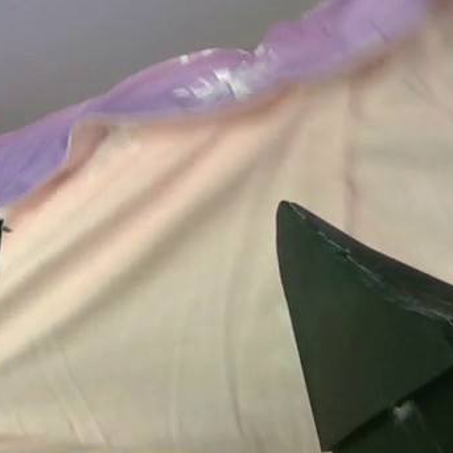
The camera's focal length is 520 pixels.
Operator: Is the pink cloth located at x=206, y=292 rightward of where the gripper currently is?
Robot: yep
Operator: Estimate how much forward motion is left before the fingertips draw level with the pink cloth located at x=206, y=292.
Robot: Close to 7.2 cm.
